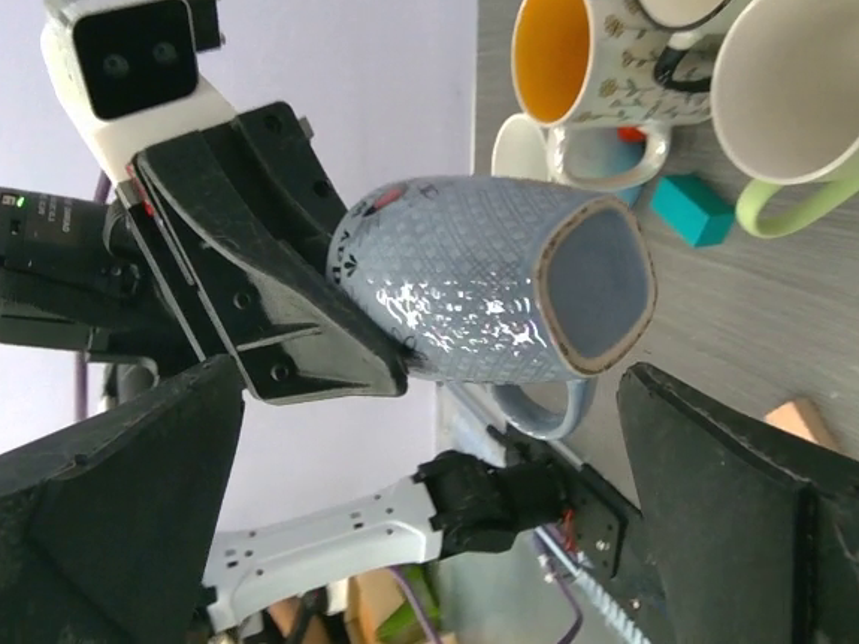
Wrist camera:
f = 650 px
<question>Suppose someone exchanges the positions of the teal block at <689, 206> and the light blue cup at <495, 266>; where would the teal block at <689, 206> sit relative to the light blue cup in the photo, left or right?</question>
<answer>left</answer>
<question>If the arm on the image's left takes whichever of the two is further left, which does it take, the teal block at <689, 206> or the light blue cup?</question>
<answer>the light blue cup</answer>
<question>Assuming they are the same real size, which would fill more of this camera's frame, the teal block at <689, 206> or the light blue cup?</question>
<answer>the light blue cup</answer>
